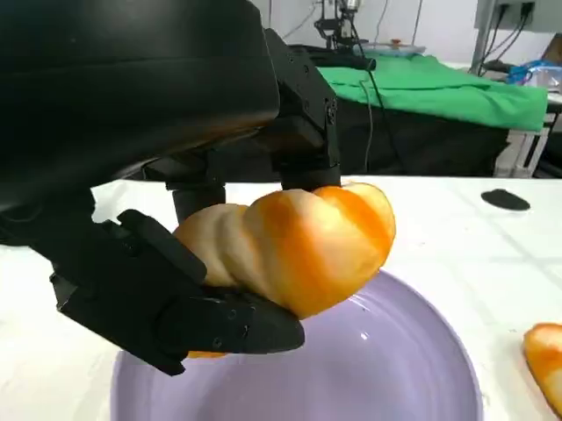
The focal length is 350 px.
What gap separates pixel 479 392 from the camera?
17.7 cm

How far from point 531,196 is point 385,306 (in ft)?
1.18

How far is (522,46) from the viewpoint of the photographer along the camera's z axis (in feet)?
4.37

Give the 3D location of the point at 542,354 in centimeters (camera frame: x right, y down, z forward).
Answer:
(15.8, 8.8, 21.0)

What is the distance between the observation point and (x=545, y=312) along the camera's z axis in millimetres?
273

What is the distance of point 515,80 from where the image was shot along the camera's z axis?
88.5 cm

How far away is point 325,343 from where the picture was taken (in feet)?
0.78

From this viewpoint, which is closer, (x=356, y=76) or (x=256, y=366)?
(x=256, y=366)

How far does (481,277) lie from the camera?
1.022ft

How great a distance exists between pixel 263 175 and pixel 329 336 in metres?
0.44

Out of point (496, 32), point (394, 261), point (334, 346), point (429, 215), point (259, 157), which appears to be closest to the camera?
point (334, 346)

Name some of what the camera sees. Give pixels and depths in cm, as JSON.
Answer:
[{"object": "green-covered bench", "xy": [439, 88], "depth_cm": 66.3}, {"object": "plate", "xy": [395, 378], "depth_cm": 21.3}]

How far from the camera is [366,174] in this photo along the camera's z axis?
708mm

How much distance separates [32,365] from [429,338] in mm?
251

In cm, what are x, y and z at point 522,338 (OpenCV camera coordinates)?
(17.2, 9.3, 24.8)

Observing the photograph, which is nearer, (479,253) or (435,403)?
(435,403)

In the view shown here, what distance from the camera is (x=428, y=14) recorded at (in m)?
1.54

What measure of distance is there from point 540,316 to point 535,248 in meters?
0.12
